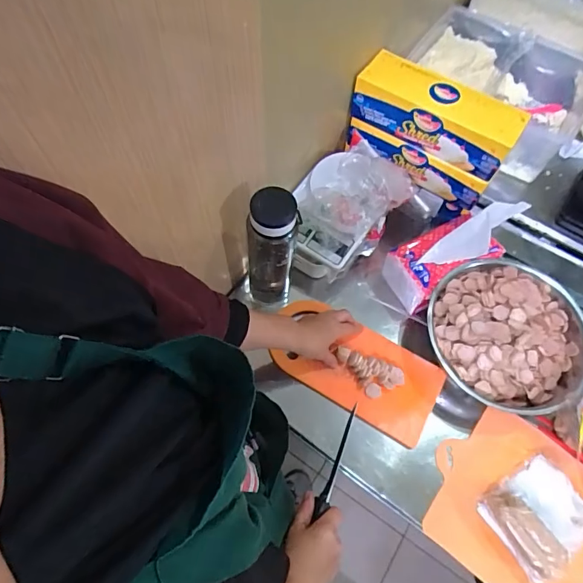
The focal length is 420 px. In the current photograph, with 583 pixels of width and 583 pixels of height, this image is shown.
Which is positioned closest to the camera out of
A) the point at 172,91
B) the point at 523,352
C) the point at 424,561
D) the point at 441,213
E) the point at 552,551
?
the point at 172,91

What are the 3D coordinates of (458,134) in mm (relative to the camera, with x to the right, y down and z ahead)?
(266, -250, 669)

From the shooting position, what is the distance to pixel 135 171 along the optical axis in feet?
1.368

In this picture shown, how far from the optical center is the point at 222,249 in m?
0.669

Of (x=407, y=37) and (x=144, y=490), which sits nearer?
(x=144, y=490)

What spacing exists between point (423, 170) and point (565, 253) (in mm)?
353

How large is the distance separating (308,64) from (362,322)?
43.9 cm

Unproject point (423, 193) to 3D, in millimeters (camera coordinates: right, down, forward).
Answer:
(253, -188, 802)

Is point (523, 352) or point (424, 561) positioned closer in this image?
point (523, 352)

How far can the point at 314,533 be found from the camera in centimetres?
52.2

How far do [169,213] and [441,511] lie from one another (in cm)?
57.9

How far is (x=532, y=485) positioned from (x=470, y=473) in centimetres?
8.6

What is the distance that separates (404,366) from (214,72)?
526 mm

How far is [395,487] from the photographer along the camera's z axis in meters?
0.650

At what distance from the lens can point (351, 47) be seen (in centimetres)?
64.6

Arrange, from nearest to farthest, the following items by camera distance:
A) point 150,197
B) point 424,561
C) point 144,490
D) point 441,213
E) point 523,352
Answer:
point 144,490 → point 150,197 → point 523,352 → point 441,213 → point 424,561

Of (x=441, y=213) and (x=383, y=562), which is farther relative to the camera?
(x=383, y=562)

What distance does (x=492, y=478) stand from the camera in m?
0.652

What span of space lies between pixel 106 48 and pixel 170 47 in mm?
58

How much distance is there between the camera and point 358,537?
1.237 metres

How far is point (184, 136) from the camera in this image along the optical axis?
0.455 metres

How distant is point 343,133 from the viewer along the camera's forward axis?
2.666 ft

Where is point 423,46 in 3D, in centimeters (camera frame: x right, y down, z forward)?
(27.8, -51.7, 88.4)
